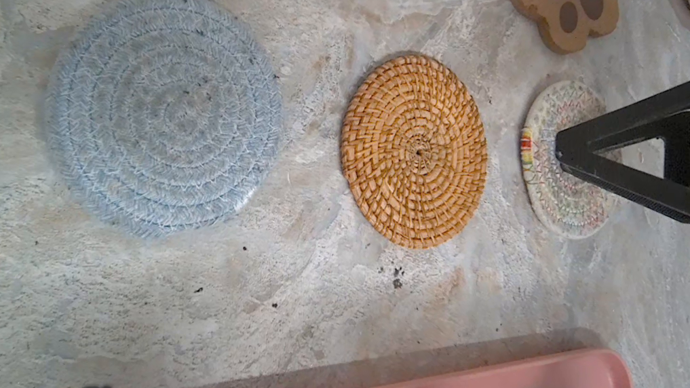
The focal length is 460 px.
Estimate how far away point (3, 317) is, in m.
0.183
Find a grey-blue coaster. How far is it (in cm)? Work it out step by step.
Location: (163, 114)
Edges: (47, 140), (278, 86)
Size in the image = √((278 - 47)² + (140 - 86)²) = 237 px
True size ≈ 10.5 cm
Distance from the camera = focal length · true size / size in the image = 460 · 10.5 / 237 = 20.4 cm
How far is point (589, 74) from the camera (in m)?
0.363
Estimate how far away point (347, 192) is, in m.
0.257
